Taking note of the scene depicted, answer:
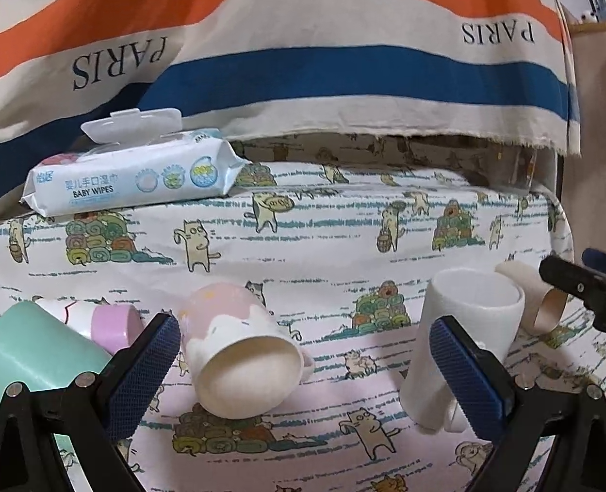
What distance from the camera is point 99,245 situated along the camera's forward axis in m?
0.24

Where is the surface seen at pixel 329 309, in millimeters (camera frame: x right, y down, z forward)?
(30, 71, 329)

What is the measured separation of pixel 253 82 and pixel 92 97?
0.592ft

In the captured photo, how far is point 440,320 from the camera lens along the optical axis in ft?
0.34

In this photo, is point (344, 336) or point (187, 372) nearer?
point (187, 372)

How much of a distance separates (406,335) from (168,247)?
0.881ft

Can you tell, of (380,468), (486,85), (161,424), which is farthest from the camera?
(486,85)

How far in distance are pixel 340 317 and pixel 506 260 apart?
0.963ft

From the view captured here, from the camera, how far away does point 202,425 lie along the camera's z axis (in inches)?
7.57

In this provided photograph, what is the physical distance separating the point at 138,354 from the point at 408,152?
49.9 cm

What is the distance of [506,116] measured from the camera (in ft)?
1.04

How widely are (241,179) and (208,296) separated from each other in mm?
173

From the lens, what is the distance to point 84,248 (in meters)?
0.23

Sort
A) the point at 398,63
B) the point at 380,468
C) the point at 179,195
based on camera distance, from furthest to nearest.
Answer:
the point at 398,63
the point at 179,195
the point at 380,468

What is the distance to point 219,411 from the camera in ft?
0.62

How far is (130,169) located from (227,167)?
0.284 ft

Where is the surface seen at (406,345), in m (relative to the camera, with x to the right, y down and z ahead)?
(0.112, 0.109, 0.298)

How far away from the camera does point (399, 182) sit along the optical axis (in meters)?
0.39

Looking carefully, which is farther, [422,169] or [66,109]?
[422,169]

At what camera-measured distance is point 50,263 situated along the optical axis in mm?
219

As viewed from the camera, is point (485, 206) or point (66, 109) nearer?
point (66, 109)

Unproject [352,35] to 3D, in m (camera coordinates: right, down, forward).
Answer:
(0.058, -0.245, 0.281)

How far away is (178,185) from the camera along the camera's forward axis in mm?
235
